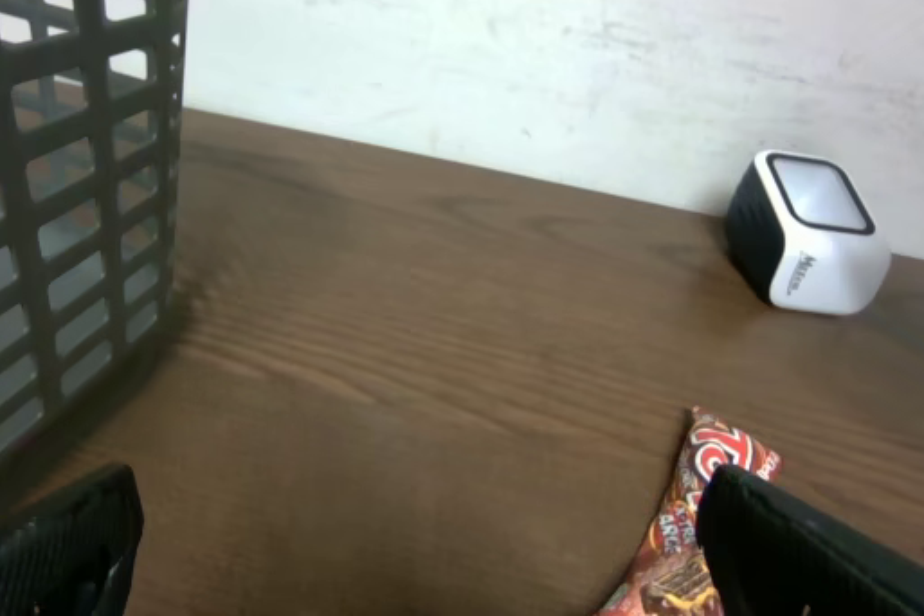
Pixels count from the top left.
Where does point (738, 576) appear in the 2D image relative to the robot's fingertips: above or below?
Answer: Below.
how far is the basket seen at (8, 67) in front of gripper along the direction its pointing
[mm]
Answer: 90 mm.
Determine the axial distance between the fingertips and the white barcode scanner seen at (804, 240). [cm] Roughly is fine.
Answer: 33 cm.
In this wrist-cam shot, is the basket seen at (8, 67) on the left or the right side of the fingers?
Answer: Left.
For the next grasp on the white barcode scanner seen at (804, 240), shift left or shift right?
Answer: Right.
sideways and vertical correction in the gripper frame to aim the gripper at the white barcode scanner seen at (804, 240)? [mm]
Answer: Right: 289 mm, then down: 82 mm.
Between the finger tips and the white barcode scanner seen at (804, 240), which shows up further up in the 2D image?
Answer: The white barcode scanner seen at (804, 240).
